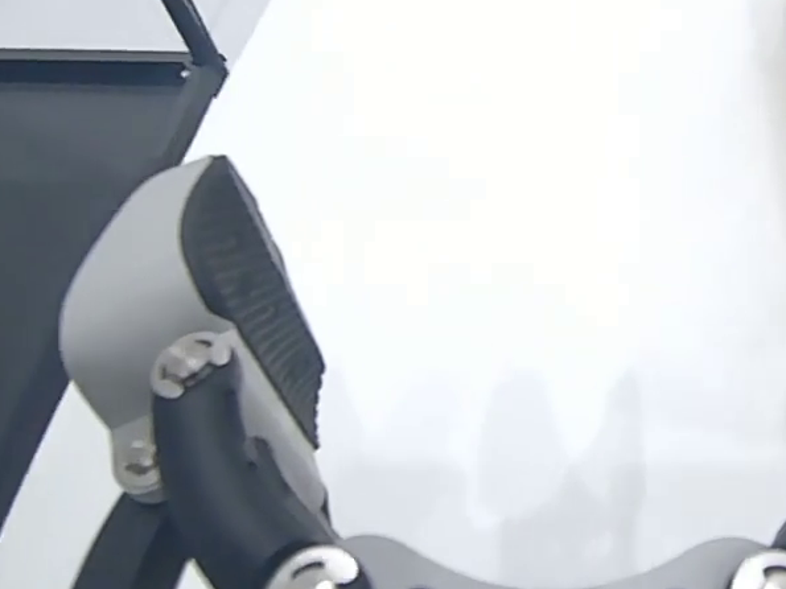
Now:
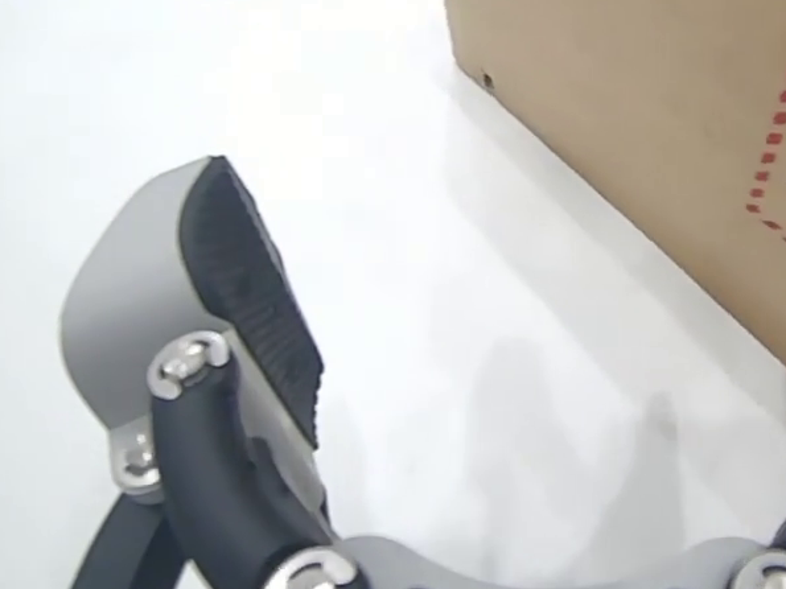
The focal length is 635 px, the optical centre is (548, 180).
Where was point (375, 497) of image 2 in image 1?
[694, 480]
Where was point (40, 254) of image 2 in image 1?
[397, 155]
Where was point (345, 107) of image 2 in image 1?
[680, 102]
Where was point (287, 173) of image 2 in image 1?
[623, 150]
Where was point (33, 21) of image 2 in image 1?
out of view
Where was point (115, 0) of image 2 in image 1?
out of view
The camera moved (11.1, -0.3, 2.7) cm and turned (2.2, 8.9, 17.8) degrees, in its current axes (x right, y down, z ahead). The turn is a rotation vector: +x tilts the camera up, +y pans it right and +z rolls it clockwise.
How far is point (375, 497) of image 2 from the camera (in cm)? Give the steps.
In image 1: (694, 480)
Lens distortion: small
Corrected for the turn = (694, 480) rotated by (-2.2, -8.9, -17.8) degrees = (682, 456)
Shift in x = 682 - 375 = 307 px
Pixels from centre = 682 - 548 = 134 px
Depth = (focal length * move right - pixels from centre * move ahead) / shift = (635 * 11.1 - 134 * 2.7) / 307 = (7048.5 - 361.8) / 307 = 6686.7 / 307 = 21.8 cm
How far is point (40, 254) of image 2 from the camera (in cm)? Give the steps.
In image 1: (397, 155)
Lens distortion: too large to triangulate
Estimated depth ≈ 28.1 cm
